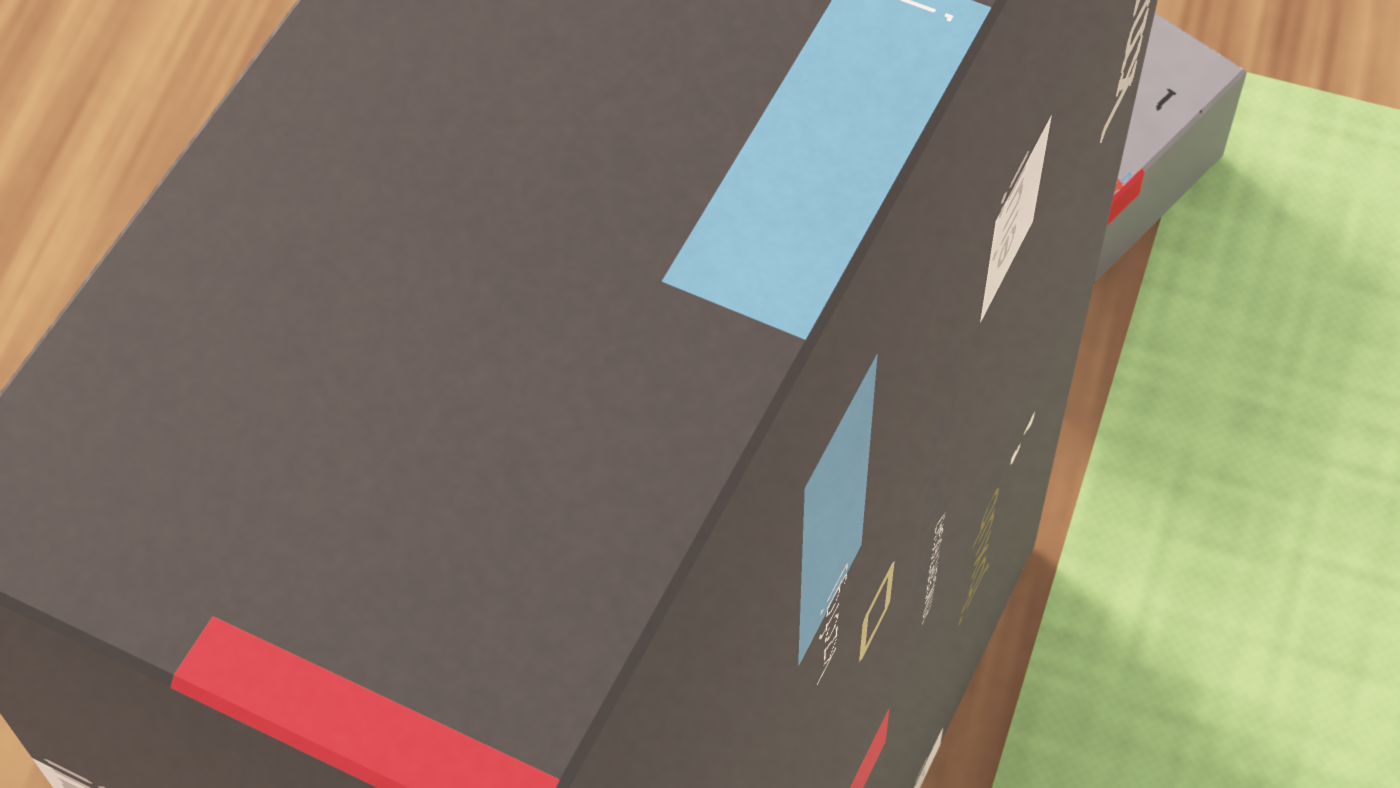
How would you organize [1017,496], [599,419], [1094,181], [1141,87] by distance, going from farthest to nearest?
[1141,87] → [1017,496] → [1094,181] → [599,419]

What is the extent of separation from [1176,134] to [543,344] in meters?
0.289

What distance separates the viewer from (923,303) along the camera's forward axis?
233 millimetres

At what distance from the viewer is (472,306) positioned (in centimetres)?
19.6

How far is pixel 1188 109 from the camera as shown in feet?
1.511

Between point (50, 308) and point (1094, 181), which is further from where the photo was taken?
point (50, 308)

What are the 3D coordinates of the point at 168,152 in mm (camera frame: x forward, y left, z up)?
(498, 116, 52)

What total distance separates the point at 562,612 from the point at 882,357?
5.6 cm

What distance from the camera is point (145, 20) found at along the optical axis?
1.698ft

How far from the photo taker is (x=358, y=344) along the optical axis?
19.4 cm

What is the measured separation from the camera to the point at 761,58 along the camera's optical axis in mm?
209

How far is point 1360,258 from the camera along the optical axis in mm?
477

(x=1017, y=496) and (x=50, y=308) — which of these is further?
(x=50, y=308)

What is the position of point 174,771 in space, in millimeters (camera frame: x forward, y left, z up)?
(201, 46, -33)

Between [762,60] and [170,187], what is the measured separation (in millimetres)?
54

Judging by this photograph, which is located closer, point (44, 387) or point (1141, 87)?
point (44, 387)

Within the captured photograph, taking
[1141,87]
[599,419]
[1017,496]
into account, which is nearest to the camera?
[599,419]

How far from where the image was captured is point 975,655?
1.377 ft

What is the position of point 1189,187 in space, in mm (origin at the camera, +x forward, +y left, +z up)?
(485, -104, 44)

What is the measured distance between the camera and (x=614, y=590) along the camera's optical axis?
0.595ft

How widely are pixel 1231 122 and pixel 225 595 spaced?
34.1 centimetres

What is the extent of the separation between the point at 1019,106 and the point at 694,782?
0.078 metres
